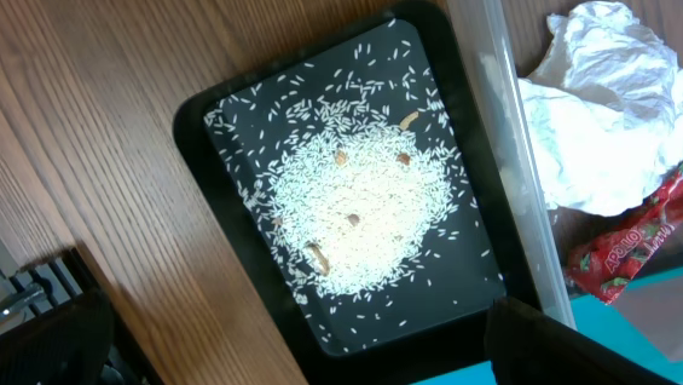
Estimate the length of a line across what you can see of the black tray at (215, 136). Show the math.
Real size ≈ 20.8 cm
Edges: (246, 269), (492, 158)
Size in pixels = √((492 − 246)² + (269 − 158)²) = 270 px
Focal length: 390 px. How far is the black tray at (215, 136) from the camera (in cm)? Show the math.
Depth = focal length × real size / size in pixels = 390 × 20.8 / 270 = 30.0 cm
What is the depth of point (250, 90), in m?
0.29
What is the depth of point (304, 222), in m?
0.32
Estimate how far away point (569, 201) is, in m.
0.26
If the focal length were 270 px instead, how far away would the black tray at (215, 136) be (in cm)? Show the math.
Depth = focal length × real size / size in pixels = 270 × 20.8 / 270 = 20.8 cm
